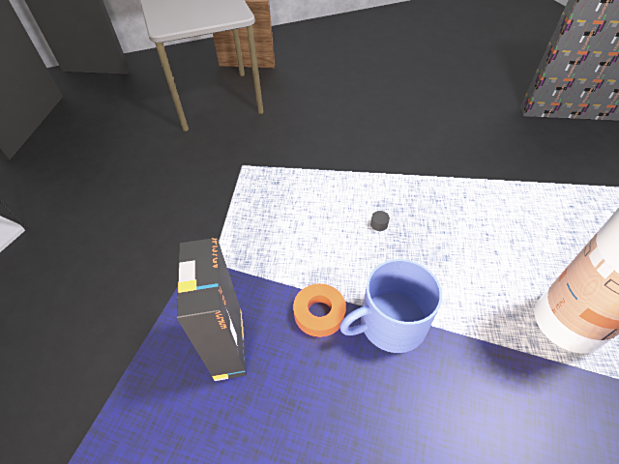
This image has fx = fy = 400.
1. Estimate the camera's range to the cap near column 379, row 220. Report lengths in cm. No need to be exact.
62
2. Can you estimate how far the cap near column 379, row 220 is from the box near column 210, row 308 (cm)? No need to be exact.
34
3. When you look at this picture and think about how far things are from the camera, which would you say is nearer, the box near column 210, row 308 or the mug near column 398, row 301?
box
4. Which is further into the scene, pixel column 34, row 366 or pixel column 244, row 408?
pixel column 34, row 366
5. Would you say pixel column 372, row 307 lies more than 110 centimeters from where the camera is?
no
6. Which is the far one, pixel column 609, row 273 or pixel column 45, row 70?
pixel column 45, row 70
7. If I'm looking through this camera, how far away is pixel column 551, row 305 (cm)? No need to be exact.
50
